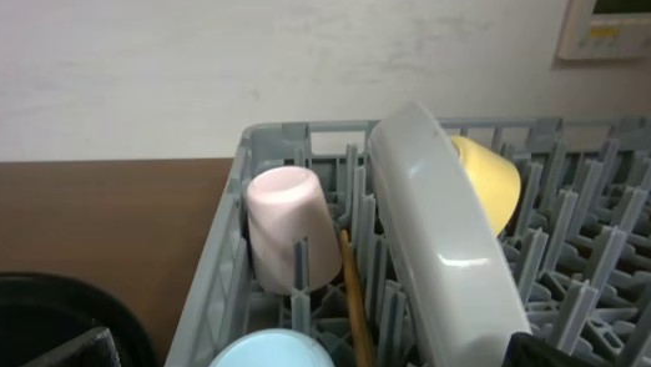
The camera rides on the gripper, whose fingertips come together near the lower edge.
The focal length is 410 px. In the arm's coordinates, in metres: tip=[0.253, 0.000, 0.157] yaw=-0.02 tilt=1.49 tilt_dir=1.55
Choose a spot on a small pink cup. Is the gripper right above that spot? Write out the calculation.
Small pink cup: pixel (288, 210)
Going straight down, the gripper lands: below the image
Error right in the image ≈ -0.018 m
Error up in the image ≈ 0.191 m
Image right, in the arm's axes = (cos(yaw), sin(yaw)) = (cos(-0.02), sin(-0.02)) = (1.000, -0.020)
Image up, in the arm's axes = (-sin(yaw), cos(yaw)) = (0.020, 1.000)
Move = error right × image right + error up × image up = -0.018 × (1.000, -0.020) + 0.191 × (0.020, 1.000) = (-0.014, 0.191) m
Target = tip + move = (0.253, 0.000) + (-0.014, 0.191) = (0.239, 0.191) m
Distance to move = √((-0.014)² + 0.191²) = 0.192 m
Lined up (within 0.02 m)? 0.192 ≥ 0.02, so no
